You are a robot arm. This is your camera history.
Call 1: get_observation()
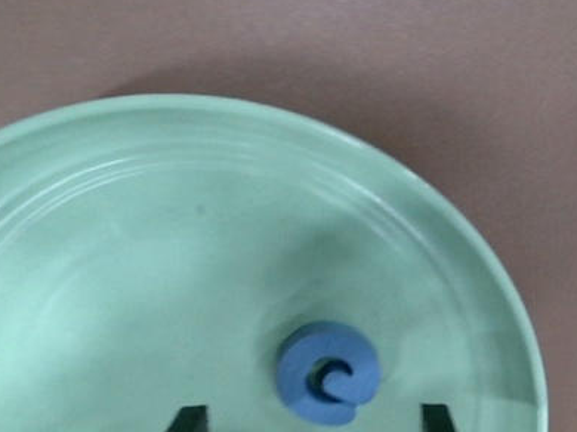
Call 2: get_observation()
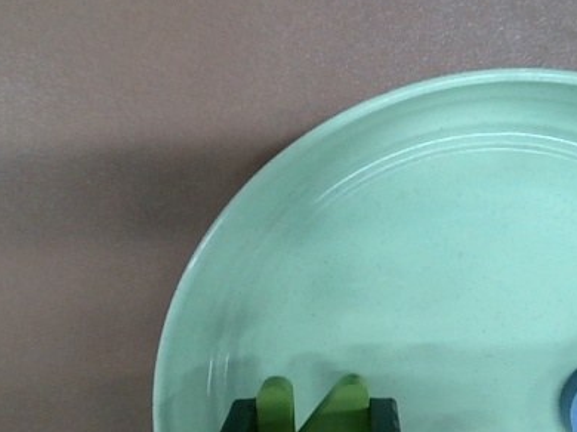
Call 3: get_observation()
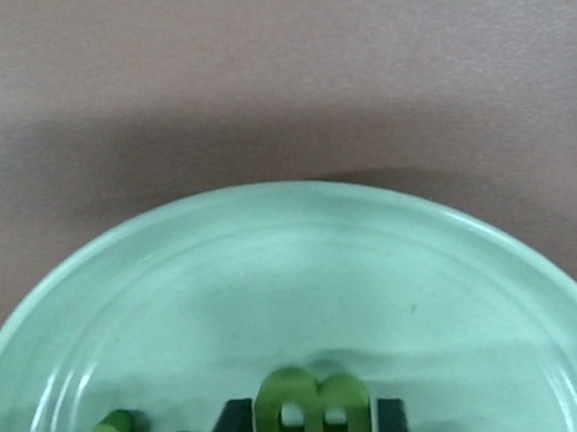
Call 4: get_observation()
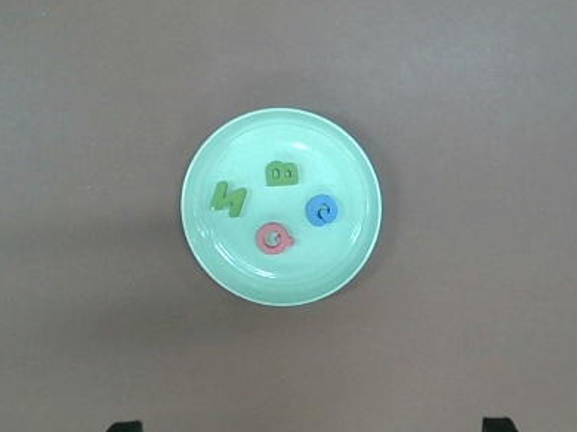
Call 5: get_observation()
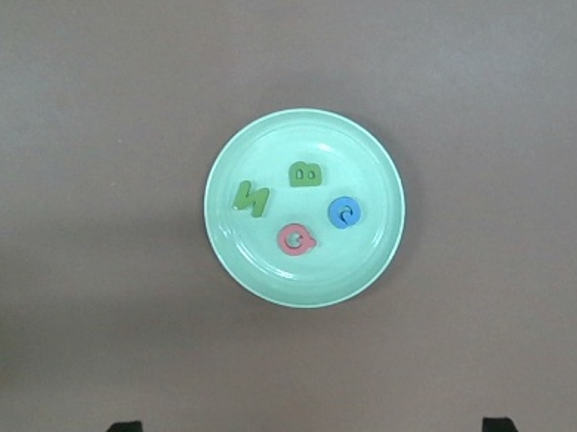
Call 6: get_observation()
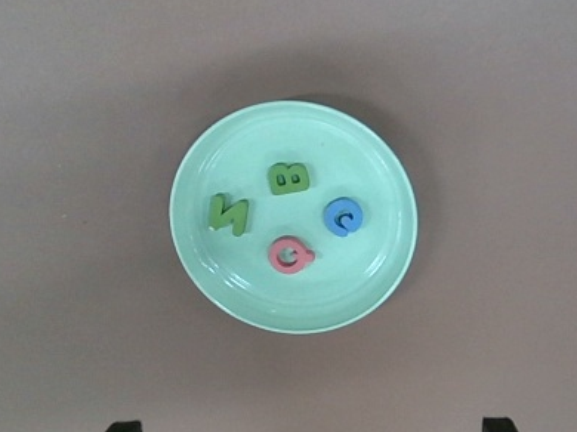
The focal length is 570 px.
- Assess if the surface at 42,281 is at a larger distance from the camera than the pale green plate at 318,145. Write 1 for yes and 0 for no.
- 1
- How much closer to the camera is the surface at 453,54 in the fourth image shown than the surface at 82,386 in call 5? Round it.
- 0.10 metres
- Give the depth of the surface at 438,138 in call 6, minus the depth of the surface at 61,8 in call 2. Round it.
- 0.27 metres
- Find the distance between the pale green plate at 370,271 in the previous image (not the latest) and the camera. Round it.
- 0.57 metres
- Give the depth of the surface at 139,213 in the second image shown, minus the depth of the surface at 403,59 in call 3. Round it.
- 0.03 metres
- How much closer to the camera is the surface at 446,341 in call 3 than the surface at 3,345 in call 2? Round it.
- 0.03 metres
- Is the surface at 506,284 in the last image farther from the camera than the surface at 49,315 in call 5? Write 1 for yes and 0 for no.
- 0
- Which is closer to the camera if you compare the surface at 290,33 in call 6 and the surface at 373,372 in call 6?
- The surface at 290,33 in call 6
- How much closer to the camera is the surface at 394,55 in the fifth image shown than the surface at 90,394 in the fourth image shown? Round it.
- 0.09 metres
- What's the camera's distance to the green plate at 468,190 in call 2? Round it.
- 0.17 metres
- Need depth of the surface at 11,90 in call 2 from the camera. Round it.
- 0.18 metres
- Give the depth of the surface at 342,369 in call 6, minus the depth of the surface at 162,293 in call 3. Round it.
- 0.36 metres
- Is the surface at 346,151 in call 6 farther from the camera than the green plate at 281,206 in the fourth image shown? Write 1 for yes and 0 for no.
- 0
